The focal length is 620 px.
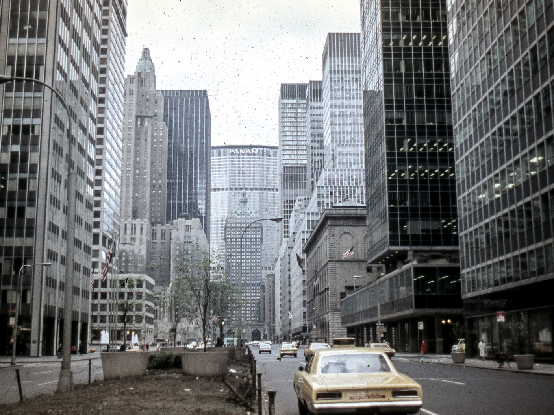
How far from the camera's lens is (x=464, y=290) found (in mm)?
58000

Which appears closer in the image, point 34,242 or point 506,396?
point 506,396

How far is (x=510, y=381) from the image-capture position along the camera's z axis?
24882 mm

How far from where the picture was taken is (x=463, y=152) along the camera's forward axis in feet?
193

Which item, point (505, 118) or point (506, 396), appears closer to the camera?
point (506, 396)

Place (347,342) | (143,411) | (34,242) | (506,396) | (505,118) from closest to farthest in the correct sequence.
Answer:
1. (143,411)
2. (506,396)
3. (505,118)
4. (347,342)
5. (34,242)

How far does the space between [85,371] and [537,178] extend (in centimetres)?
3141

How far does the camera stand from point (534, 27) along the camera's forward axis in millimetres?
43159

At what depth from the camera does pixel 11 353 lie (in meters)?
72.6

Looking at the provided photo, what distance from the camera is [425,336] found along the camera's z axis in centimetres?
7704

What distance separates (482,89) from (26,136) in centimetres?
5362

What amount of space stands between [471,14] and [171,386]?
160 feet

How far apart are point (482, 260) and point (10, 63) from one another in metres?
59.8

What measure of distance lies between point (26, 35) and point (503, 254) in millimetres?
62629

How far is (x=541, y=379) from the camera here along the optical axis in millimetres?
27002

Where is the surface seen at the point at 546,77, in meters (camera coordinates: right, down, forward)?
(17.71, -8.54, 41.25)

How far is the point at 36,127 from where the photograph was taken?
253ft

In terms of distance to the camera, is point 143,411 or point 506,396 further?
point 506,396

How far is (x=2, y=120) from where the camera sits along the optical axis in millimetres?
76278

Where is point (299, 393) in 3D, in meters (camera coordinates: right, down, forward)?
(0.49, 4.15, 13.88)

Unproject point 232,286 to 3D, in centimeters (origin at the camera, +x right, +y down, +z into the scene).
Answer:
(-316, 562, 4431)

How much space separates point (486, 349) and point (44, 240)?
52.1 m

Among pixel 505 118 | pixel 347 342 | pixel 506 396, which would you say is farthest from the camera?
pixel 347 342
